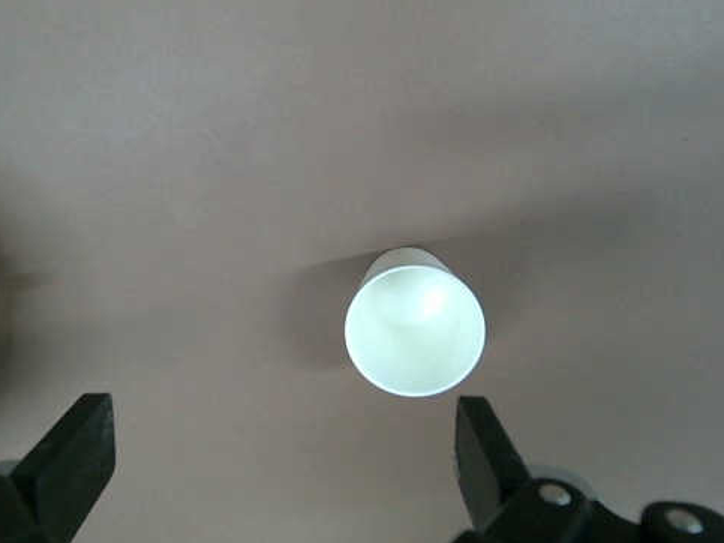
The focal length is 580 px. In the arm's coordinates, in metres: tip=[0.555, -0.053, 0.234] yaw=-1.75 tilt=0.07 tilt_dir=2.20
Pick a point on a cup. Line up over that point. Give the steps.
Cup: at (414, 317)
Spot straight below the gripper: (324, 248)
Gap right in the picture ≈ 0.063 m
Gap up in the picture ≈ -0.049 m
Picture right, in the arm's axes = (cos(yaw), sin(yaw)) = (cos(-1.75), sin(-1.75)) = (-0.178, -0.984)
Picture up, in the arm's axes = (-sin(yaw), cos(yaw)) = (0.984, -0.178)
Move = gap right × picture right + gap up × picture up = 0.063 × (-0.178, -0.984) + (-0.049) × (0.984, -0.178) = (-0.059, -0.053) m
Goal = tip + move = (0.555, -0.053) + (-0.059, -0.053) = (0.496, -0.106) m
Length of the move = √((-0.059)² + (-0.053)²) = 0.079 m
Lined up already (within 0.02 m)? 0.079 ≥ 0.02, so no
